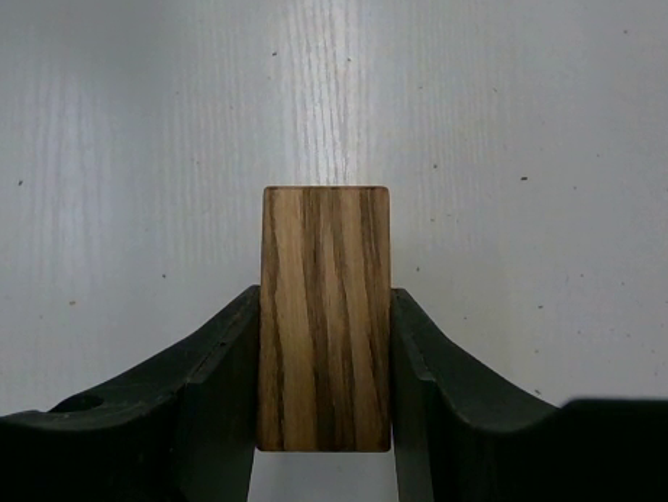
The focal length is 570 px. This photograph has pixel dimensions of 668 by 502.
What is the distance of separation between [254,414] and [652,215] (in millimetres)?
176

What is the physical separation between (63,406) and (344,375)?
0.212 feet

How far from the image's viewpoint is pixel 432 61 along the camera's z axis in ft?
0.74

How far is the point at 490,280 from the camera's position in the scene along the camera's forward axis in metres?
0.22

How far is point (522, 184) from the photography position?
0.722 feet

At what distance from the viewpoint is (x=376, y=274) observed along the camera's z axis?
0.433ft

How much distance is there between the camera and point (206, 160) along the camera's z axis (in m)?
0.23

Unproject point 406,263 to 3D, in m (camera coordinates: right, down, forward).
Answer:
(0.028, 0.005, 0.219)

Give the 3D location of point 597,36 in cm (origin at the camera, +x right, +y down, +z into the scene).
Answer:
(10.7, -8.7, 22.4)

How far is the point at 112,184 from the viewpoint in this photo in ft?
0.74

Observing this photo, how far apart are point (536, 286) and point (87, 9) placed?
21.2 cm

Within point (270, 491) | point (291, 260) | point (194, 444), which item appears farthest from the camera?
point (270, 491)

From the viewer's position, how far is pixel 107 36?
0.754ft

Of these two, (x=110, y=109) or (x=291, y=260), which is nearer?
(x=291, y=260)

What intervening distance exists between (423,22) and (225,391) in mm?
182

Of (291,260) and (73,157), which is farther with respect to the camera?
(73,157)

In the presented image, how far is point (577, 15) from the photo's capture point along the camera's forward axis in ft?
0.74

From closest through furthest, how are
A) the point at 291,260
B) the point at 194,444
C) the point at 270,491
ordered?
the point at 194,444
the point at 291,260
the point at 270,491

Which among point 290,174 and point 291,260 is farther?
point 290,174

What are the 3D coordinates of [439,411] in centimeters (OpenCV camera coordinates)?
(1.3, 2.0, 7.1)

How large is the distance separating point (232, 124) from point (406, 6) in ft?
0.28

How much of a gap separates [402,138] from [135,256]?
0.373 feet

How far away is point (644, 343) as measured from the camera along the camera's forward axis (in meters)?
0.21
